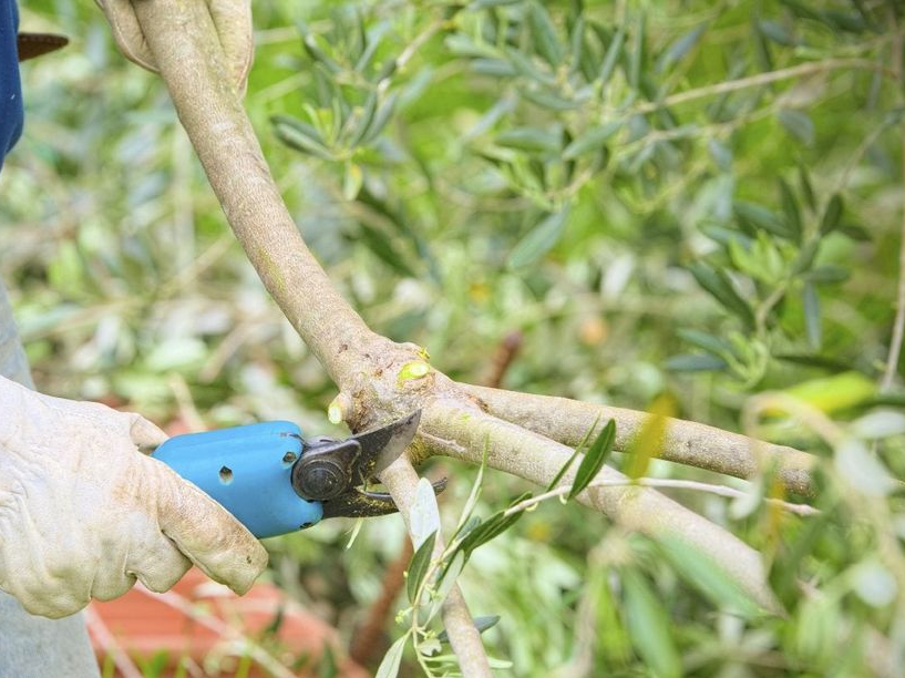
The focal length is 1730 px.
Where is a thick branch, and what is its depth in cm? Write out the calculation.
Location: (600, 494)
Endpoints: (425, 411), (780, 607)
Size in the image = sqrt((780 - 425)^2 + (607 - 411)^2) = 406 px
Actual size ≈ 20.3 cm
Depth = focal length * actual size / size in the image = 1730 * 20.3 / 406 = 86.5 cm
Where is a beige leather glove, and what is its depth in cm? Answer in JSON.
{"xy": [59, 499], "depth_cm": 91.8}
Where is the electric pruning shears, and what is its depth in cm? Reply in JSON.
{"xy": [238, 484], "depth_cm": 96.2}
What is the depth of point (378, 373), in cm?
97.1
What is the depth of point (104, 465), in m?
0.928
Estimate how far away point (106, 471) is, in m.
0.926
